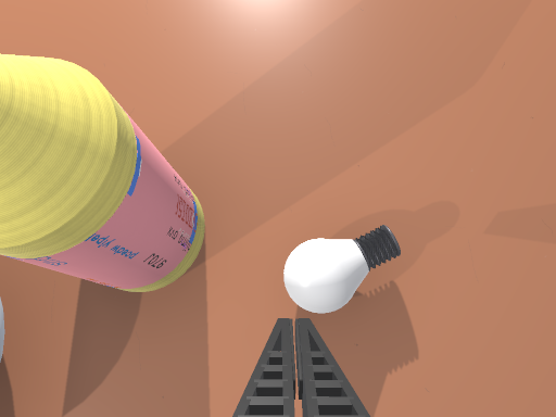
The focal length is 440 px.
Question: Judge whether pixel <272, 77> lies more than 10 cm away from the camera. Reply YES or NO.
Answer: YES.

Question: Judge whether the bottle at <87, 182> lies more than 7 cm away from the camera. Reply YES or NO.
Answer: YES.

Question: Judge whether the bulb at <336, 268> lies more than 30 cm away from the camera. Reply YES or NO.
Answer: NO.

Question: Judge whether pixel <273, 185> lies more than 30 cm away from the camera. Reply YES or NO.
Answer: NO.

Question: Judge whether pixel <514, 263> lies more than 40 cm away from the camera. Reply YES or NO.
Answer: NO.

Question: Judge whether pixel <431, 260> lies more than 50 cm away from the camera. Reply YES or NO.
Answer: NO.

